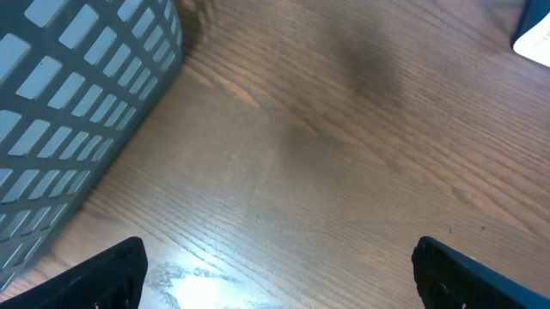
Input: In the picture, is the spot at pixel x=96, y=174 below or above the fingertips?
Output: above
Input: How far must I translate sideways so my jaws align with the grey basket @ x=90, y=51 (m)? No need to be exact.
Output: 0.12 m to the left
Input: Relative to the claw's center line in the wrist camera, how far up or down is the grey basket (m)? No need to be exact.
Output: 0.05 m up
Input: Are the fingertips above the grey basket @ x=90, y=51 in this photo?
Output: no
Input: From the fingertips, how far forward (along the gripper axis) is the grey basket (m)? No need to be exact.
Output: 0.12 m
